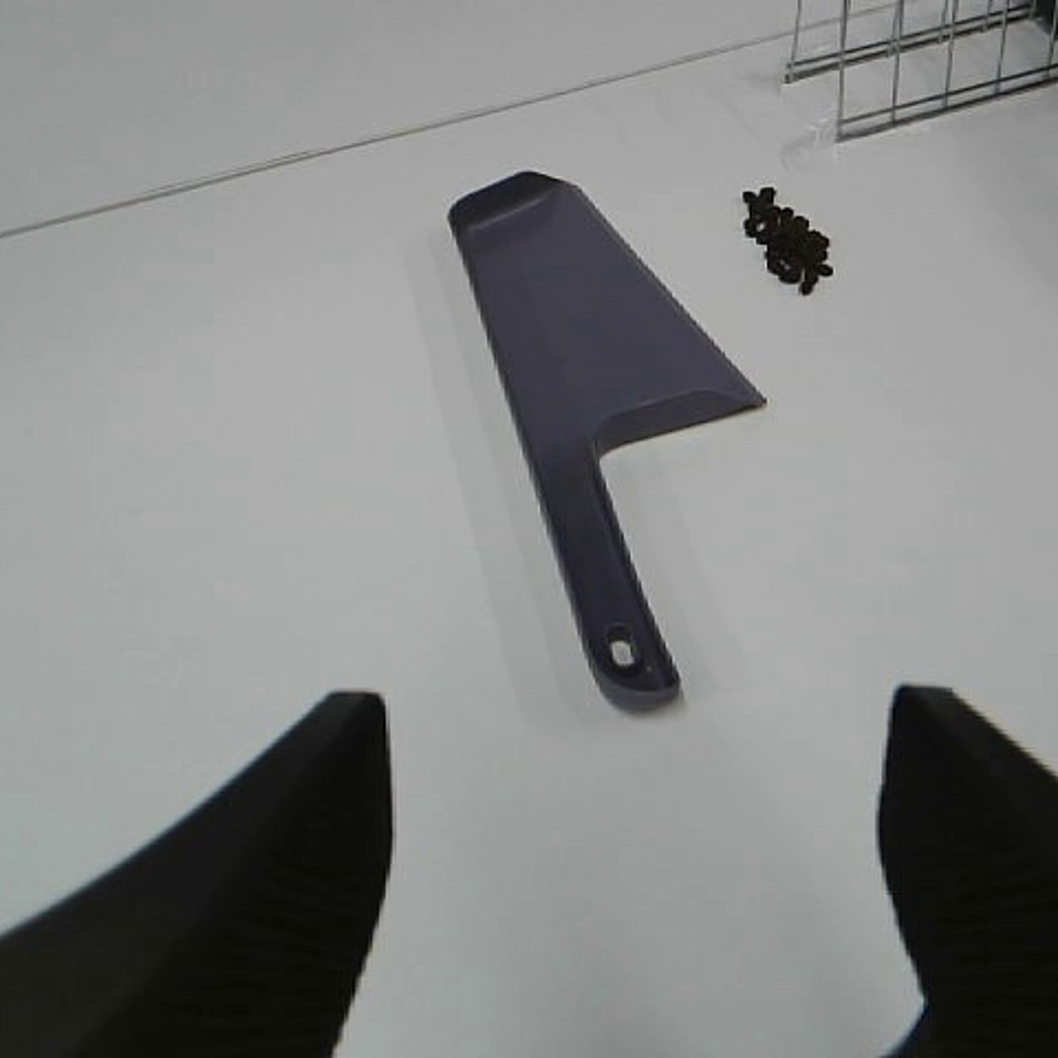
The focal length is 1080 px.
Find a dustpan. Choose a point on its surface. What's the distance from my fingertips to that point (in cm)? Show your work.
Where the fingertips would meet: at (632, 766), depth ~ 12.1 cm
Dustpan: at (585, 364), depth ~ 53.8 cm
Forward = object depth - fingertip depth = 53.8 - 12.1 = 41.7 cm
Right of the fingertips ~ -2.4 cm
Down from the fingertips ~ -8.9 cm
Straight-line distance = sqrt(forward**2 + right**2 + down**2) = sqrt(41.7**2 + (-2.4)**2 + (-8.9)**2) = 42.7 cm
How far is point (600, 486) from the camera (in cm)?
48.3
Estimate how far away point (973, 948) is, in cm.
9.6
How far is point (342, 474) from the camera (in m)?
0.507
